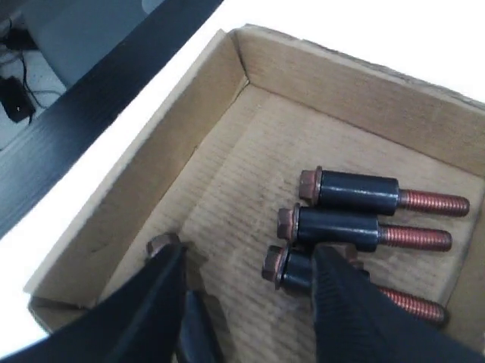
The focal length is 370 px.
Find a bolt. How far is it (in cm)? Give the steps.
Pixel: (323, 188)
Endpoints: (300, 183), (469, 205)
Apparent size = sqrt((469 - 300)**2 + (205 - 183)**2) = 170 px
Actual size ~ 7.4 cm
Distance = focal length * actual size / apparent size = 370 * 7.4 / 170 = 16.1 cm
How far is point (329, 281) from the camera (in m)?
0.103
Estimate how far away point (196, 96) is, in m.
0.186
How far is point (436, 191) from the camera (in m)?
0.179
